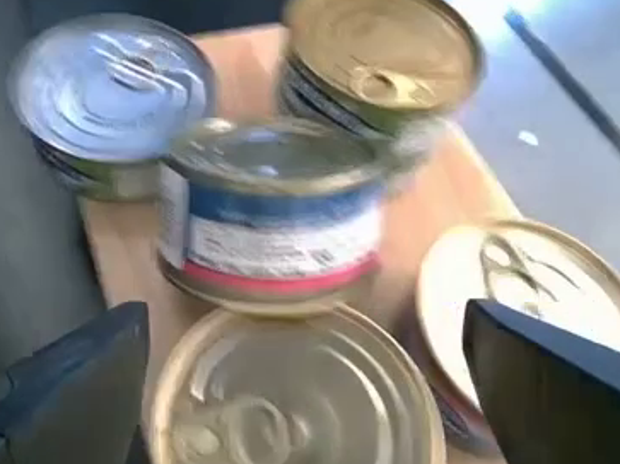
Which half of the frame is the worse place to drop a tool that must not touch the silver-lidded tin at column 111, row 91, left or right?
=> left
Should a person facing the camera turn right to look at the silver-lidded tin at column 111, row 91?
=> yes
